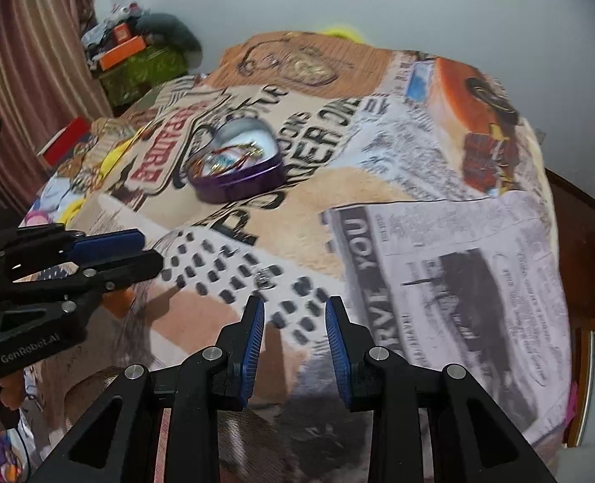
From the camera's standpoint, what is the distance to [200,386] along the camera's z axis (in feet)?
0.200

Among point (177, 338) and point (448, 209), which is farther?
point (448, 209)

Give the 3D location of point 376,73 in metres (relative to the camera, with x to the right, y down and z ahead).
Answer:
(0.197, -0.410, 0.517)

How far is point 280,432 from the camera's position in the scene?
0.327 ft

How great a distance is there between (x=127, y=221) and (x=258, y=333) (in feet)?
0.736

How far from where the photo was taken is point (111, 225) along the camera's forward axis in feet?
0.750

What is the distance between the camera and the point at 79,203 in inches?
20.15

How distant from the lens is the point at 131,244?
151mm

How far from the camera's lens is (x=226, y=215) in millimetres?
202

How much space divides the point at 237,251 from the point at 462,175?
26.1cm

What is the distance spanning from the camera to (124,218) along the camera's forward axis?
238mm

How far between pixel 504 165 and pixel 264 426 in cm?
49.6

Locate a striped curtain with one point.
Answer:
[27, 69]

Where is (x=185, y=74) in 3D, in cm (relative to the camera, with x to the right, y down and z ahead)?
(-78.0, -118.0, 142.0)

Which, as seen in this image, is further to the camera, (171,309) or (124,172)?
(124,172)

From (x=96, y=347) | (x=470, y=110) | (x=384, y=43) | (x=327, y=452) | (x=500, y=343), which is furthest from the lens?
(x=384, y=43)

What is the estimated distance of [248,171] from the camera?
0.219 meters

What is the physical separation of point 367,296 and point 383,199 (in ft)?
0.298
